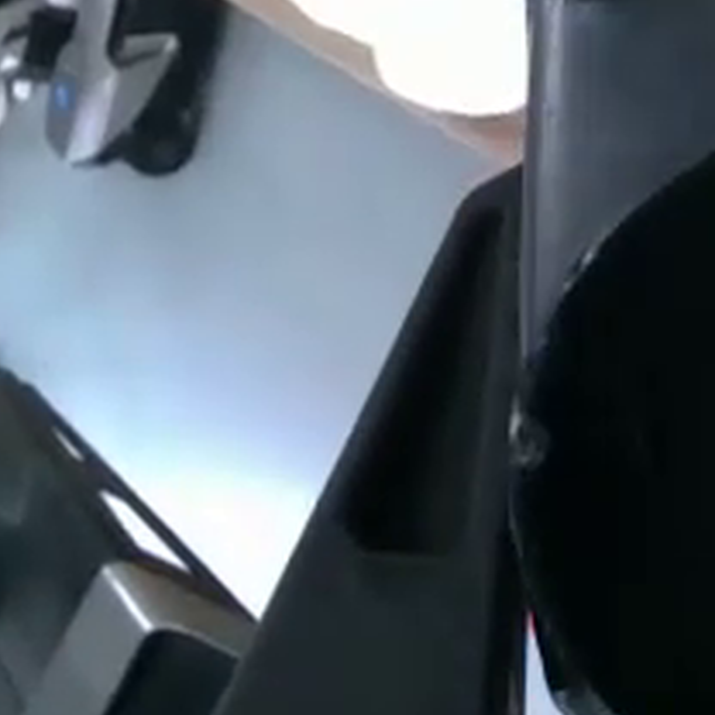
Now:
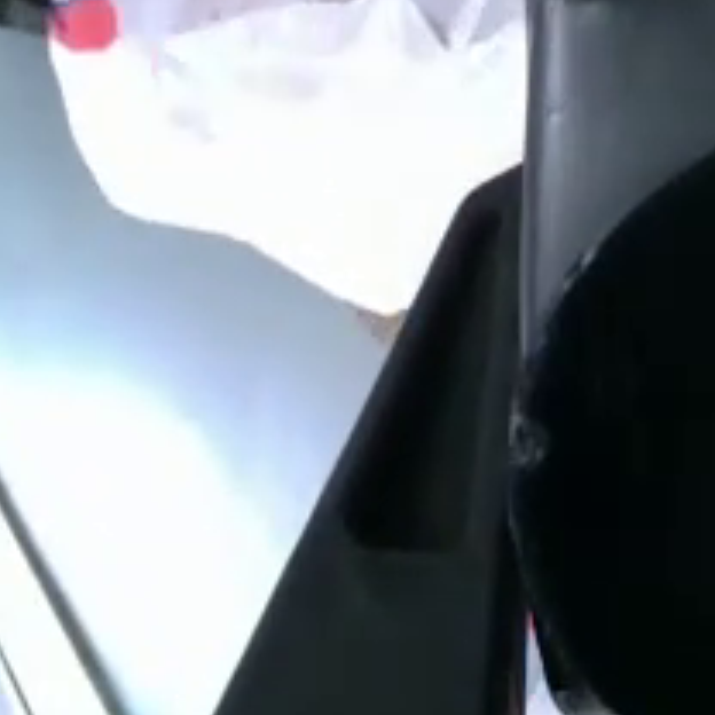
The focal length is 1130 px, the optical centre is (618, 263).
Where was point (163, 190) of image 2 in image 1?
[359, 1]
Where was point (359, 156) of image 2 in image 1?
out of view
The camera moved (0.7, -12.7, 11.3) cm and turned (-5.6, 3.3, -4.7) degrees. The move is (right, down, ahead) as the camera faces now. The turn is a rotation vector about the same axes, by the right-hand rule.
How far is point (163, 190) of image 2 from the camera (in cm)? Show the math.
Same point in image 1: (359, 1)
Lens distortion: small
Without the rotation = (359, 1) rotated by (5.6, -3.3, 4.7) degrees = (309, -148)
Disparity in y = -148 - 190 = -338 px
Pixels from centre = -148 - 263 = -411 px
Depth = (focal length * move down - pixels from centre * move ahead) / disparity = (1130 * (-12.7) - (-411) * 11.3) / (-338) = (-14351 - (-4644.3)) / (-338) = -9706.7 / (-338) = 28.7 cm
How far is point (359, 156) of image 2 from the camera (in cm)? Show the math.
Same point in image 1: out of view, so can't triangulate
Depth by eye: about 27.3 cm
